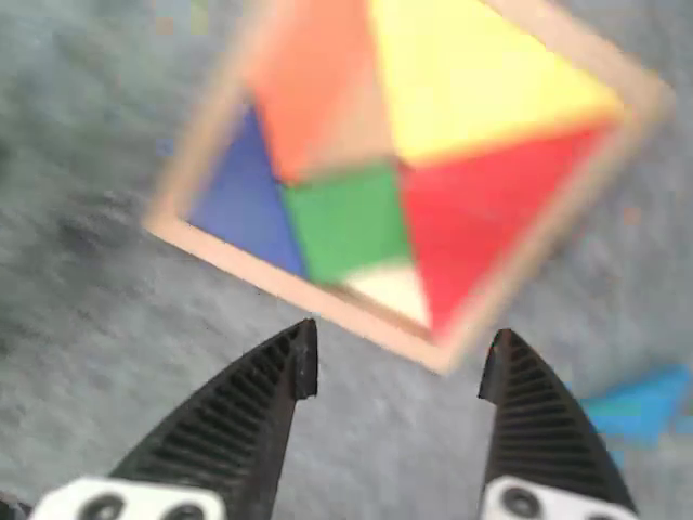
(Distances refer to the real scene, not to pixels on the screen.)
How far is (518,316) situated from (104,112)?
0.16m

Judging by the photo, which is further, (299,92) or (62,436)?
(62,436)

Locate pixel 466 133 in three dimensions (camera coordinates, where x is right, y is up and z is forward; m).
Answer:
(0.034, 0.039, 0.152)

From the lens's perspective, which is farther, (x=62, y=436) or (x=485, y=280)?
(x=62, y=436)

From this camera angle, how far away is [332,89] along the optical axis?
0.489 ft

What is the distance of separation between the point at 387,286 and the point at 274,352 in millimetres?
72

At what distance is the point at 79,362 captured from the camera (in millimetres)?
192

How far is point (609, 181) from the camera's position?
165 mm

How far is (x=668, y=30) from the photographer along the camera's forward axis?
149mm

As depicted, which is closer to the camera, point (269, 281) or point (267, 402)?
point (267, 402)

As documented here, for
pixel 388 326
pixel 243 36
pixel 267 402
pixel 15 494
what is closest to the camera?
pixel 267 402

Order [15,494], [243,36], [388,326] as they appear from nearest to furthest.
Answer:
[243,36]
[388,326]
[15,494]

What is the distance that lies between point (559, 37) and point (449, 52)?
0.104 feet

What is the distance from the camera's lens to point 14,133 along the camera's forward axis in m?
0.16

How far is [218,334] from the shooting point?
187mm

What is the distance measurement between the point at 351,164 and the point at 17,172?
4.42 inches

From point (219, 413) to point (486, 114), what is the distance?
0.375 feet

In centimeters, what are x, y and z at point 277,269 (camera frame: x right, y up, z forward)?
(-2.8, -0.3, 17.0)

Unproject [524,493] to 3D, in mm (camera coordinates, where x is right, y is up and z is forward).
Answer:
(25, -35, 73)

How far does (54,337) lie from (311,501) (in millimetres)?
127

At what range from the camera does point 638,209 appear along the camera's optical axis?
16.9 centimetres

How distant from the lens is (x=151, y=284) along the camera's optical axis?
18.0 centimetres

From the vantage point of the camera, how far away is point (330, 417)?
20.2cm
